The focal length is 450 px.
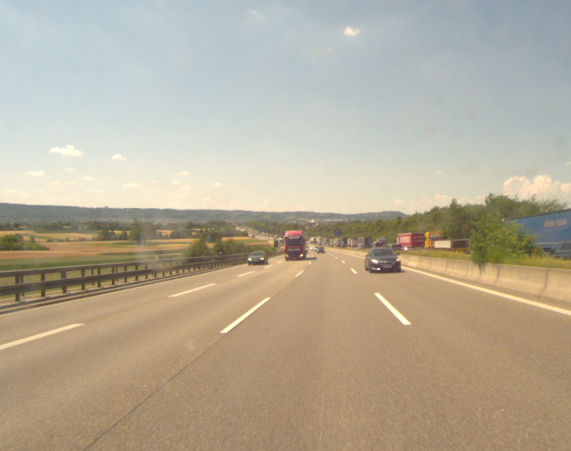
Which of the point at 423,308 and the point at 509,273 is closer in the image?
the point at 423,308

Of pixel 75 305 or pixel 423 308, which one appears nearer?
pixel 423 308

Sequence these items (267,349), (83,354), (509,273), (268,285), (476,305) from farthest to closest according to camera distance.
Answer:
(268,285) → (509,273) → (476,305) → (83,354) → (267,349)

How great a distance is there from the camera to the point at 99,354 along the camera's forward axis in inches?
315

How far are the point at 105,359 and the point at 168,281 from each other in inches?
774

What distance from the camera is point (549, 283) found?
11035 millimetres

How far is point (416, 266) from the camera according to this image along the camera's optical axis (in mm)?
28969

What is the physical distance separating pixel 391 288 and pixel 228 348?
10.1 metres

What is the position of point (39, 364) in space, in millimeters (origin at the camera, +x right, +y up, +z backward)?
(-3890, -2246, -7477)

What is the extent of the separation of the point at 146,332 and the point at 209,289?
34.0 ft

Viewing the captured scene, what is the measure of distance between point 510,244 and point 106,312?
13811 millimetres

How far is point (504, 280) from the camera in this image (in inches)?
554

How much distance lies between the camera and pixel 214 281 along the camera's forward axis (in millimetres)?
25479

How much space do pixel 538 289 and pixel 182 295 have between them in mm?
12700

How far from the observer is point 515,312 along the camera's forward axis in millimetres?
9974

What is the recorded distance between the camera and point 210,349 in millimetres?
7769

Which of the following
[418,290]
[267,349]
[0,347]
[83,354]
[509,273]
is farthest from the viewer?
[418,290]

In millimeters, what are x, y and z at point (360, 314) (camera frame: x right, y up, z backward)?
(1925, -2232, -10888)

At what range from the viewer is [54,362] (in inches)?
297

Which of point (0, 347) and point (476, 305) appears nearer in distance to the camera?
point (0, 347)

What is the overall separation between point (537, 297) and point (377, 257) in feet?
56.8

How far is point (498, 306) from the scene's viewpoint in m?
11.0

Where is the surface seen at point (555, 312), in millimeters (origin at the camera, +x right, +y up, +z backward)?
(6349, -2024, -9751)
